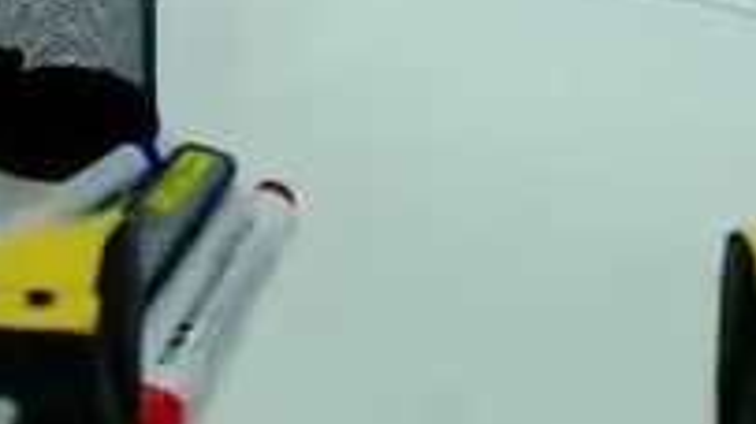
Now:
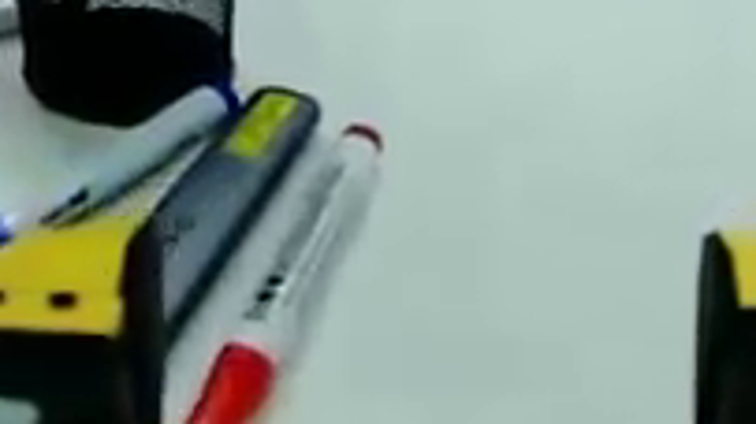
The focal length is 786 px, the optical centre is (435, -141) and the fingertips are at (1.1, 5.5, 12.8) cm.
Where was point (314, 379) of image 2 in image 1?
[225, 417]
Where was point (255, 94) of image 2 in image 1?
[175, 151]
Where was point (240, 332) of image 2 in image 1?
[153, 375]
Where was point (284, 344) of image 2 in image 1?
[194, 386]
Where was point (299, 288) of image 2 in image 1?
[209, 334]
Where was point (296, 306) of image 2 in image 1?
[205, 351]
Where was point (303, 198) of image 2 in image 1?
[213, 254]
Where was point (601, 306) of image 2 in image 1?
[510, 348]
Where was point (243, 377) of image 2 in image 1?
[157, 415]
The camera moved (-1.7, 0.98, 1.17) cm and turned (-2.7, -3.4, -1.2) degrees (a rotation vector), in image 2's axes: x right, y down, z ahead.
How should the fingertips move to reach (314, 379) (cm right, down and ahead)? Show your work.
Match in image 1: (225, 417)
Lens distortion: too large to triangulate
Depth: about 15.2 cm
Right of the camera: about -2.8 cm
Down from the camera: about 12.1 cm
Offset = (right, down, depth) - fingertips = (-2.8, 12.1, 15.2) - (1.1, 5.5, 12.8) = (-3.9, 6.6, 2.4) cm
Would the fingertips close on that exact spot? no
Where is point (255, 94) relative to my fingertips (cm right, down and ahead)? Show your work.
Match in image 1: (175, 151)
Lens distortion: too large to triangulate
Depth: about 24.5 cm
Right of the camera: about -5.9 cm
Down from the camera: about 7.7 cm
Offset = (right, down, depth) - fingertips = (-5.9, 7.7, 24.5) - (1.1, 5.5, 12.8) = (-7.0, 2.2, 11.7) cm
Would the fingertips close on that exact spot? no
